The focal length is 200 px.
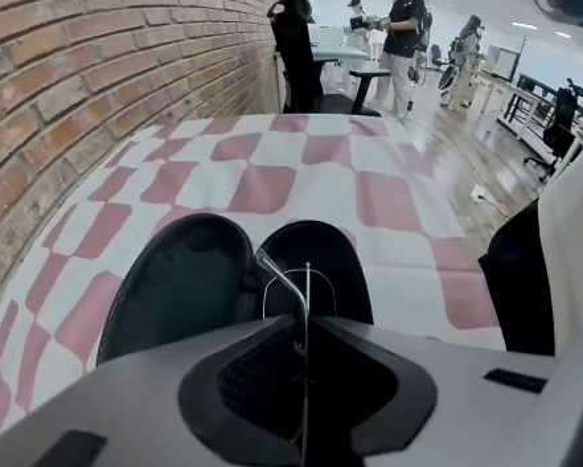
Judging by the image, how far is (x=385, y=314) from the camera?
0.426 ft

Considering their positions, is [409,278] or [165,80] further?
[165,80]

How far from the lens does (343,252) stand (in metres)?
0.138

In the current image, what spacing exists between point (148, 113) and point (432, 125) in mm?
2657

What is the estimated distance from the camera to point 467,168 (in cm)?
132.9

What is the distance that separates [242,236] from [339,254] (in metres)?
0.072

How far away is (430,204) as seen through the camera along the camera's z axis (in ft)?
0.611

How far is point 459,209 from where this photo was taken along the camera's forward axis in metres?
1.079

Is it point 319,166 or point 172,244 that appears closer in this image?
point 172,244

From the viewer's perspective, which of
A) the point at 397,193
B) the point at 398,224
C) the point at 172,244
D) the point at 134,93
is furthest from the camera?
the point at 134,93

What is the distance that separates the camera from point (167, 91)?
451 mm

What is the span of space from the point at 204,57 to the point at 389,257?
89.3 cm

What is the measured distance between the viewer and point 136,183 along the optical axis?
244 millimetres

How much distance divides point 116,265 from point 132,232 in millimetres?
41

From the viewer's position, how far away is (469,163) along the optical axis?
1.370 metres

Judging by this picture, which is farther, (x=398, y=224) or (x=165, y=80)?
(x=165, y=80)

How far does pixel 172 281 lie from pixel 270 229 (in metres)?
0.091

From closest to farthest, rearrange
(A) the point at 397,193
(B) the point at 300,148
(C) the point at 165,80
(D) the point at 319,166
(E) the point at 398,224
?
(E) the point at 398,224, (A) the point at 397,193, (D) the point at 319,166, (B) the point at 300,148, (C) the point at 165,80

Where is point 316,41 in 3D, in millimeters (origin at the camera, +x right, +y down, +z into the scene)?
(341, -2764, 2137)

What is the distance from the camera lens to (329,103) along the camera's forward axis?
1107 mm

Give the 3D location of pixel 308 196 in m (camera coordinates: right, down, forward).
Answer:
(0.018, -0.038, 0.204)

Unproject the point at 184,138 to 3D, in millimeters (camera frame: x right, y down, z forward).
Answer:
(-197, -170, 317)

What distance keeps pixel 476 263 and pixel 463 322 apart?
0.198 feet
